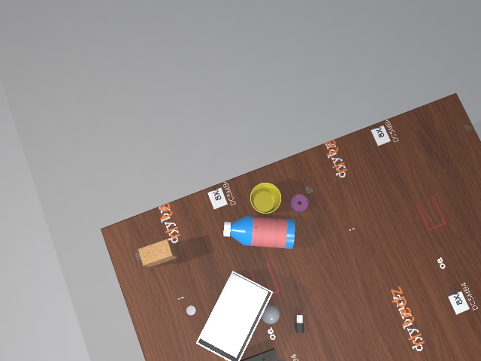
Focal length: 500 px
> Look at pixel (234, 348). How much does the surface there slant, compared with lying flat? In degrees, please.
0
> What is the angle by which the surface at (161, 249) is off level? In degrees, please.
0
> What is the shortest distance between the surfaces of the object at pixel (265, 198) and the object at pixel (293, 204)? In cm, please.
2.7
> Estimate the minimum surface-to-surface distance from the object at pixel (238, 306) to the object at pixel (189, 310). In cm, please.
2.9
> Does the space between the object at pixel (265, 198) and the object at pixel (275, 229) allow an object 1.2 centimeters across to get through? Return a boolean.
False
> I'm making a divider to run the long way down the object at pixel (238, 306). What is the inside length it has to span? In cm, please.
14.2
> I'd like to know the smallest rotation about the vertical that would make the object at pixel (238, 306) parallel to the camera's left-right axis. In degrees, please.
63
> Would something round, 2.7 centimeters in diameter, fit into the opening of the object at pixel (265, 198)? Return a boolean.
True
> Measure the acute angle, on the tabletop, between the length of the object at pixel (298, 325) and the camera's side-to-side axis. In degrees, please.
90
